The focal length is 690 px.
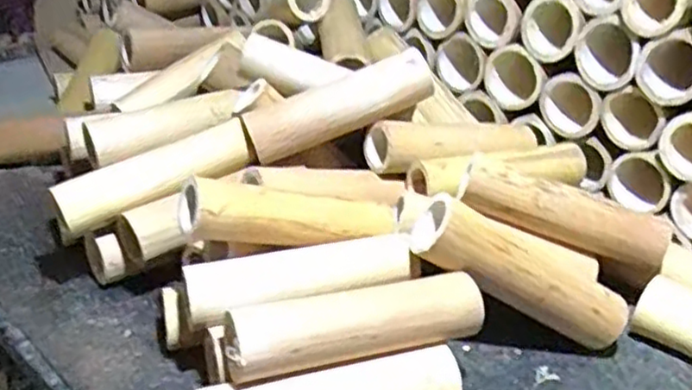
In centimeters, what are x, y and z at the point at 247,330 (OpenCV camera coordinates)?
(-6.4, 8.7, 44.7)

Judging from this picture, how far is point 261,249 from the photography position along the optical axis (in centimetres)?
53.7

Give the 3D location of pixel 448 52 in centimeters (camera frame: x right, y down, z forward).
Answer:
(11.6, -16.2, 78.5)

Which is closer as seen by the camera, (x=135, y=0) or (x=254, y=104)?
(x=254, y=104)

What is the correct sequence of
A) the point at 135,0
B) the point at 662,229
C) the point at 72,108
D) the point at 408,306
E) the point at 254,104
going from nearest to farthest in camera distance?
the point at 408,306 → the point at 662,229 → the point at 254,104 → the point at 72,108 → the point at 135,0

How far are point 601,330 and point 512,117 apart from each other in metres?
0.285

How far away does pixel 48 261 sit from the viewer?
65.6cm

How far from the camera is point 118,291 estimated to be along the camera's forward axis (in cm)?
62.0

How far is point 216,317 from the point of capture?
0.491 m

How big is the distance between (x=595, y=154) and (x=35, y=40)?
101.9 centimetres

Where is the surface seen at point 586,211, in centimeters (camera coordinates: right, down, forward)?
(20.6, 1.4, 59.2)

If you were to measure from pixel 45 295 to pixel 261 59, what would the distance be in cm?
29.7

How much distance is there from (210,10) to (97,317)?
666 millimetres

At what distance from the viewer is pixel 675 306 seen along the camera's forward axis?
57.6 cm

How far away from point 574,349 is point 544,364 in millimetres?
38

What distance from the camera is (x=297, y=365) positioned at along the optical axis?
18.19 inches

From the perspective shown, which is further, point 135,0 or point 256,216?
point 135,0

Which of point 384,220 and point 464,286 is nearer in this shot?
point 464,286

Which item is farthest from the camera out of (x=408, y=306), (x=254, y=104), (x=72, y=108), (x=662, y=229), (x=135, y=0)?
(x=135, y=0)

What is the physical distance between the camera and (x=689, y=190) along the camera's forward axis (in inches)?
25.03

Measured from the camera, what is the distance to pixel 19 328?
0.570 metres

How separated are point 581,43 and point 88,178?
0.472 metres

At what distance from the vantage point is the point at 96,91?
2.750 ft
